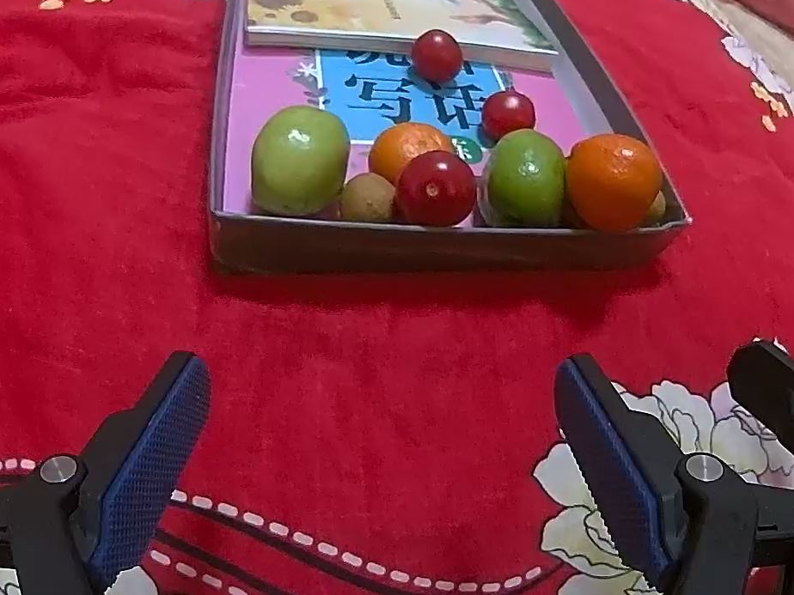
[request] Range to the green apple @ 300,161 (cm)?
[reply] It's about 19.8 centimeters away.
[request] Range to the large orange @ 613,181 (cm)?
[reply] It's about 19.8 centimeters away.
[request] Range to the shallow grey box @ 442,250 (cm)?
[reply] It's about 20.9 centimeters away.
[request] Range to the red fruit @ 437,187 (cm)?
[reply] It's about 19.3 centimeters away.
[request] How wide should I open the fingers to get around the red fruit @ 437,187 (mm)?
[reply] Approximately 31 millimeters.
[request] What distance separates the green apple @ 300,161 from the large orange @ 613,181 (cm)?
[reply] Straight line: 12.3 centimeters.
